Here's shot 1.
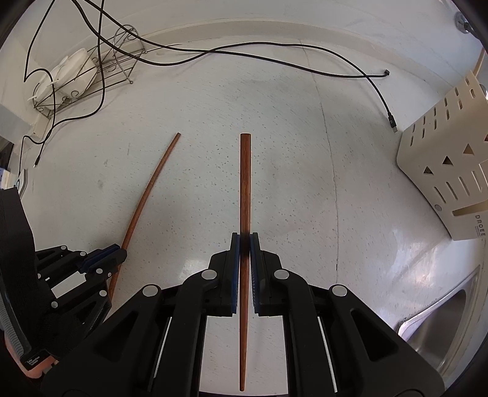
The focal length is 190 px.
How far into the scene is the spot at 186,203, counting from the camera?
Around 19.3 cm
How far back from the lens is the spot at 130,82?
Around 23.3 cm
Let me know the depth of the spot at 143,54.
Around 25.3 cm
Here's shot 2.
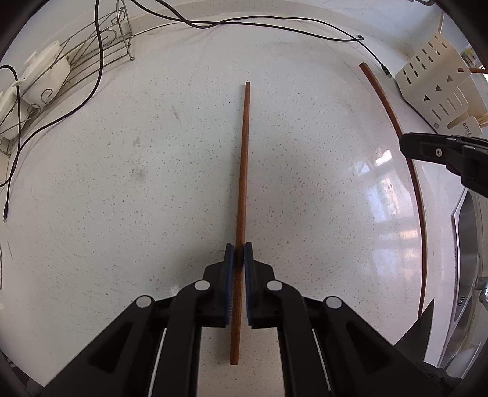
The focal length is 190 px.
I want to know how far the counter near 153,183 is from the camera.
Around 13.5 cm
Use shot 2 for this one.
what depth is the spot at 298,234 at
Around 13.7 cm
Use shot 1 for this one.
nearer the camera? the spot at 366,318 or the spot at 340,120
The spot at 366,318
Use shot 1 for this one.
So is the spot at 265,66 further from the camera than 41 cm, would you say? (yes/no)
No
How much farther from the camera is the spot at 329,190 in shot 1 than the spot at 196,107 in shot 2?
3.8 cm
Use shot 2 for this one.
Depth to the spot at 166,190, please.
Around 13.5 cm
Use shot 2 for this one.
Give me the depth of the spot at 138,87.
Around 15.2 cm
